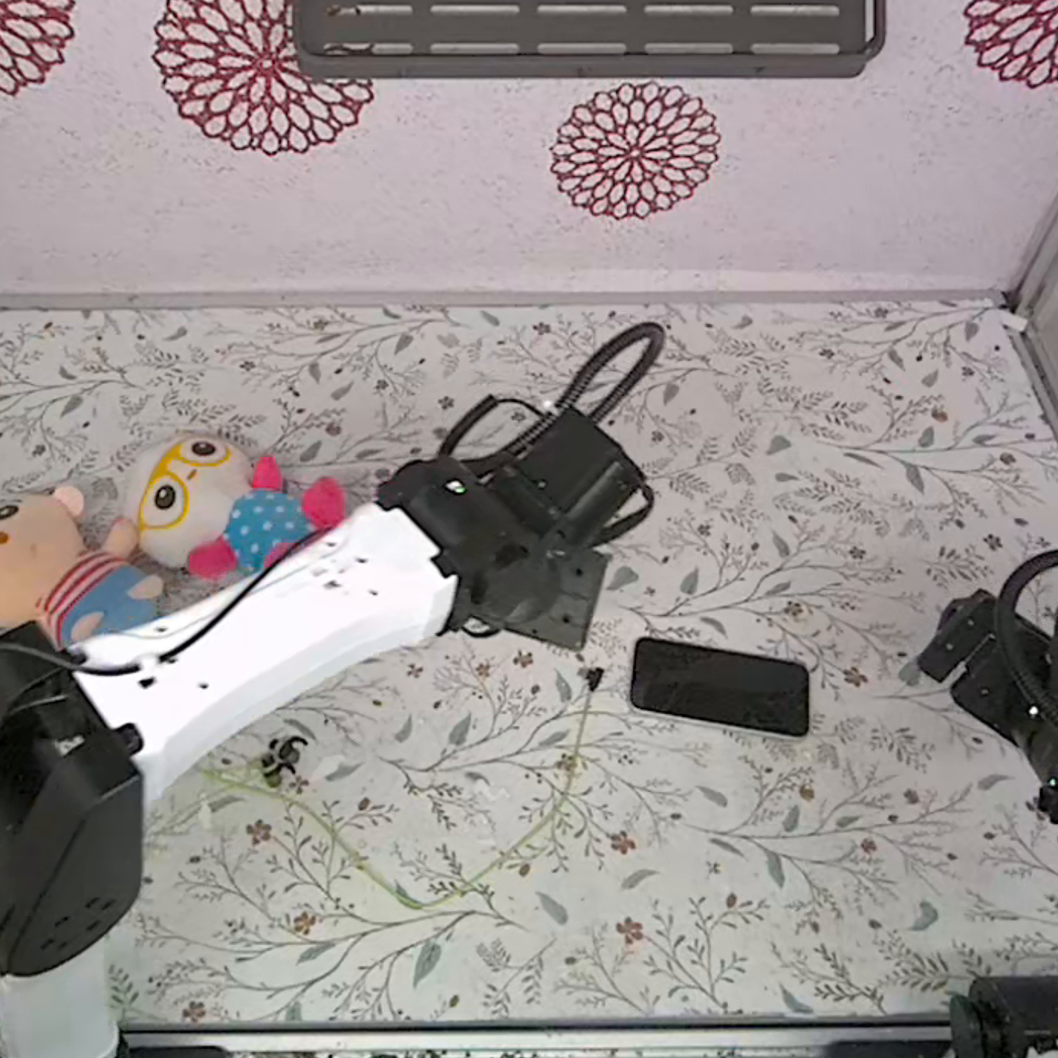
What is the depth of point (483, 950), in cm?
82.1
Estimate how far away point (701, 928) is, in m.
0.83
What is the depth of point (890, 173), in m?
1.17
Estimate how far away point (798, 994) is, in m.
0.80
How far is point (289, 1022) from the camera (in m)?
0.79
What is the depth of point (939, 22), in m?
1.04
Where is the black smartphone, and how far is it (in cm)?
(659, 668), 96.6 cm
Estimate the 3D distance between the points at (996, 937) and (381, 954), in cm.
44.7
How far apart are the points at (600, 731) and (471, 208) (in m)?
0.55
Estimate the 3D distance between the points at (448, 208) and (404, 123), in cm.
11.6
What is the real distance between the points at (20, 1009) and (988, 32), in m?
1.07
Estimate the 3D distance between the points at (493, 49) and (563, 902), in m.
0.68
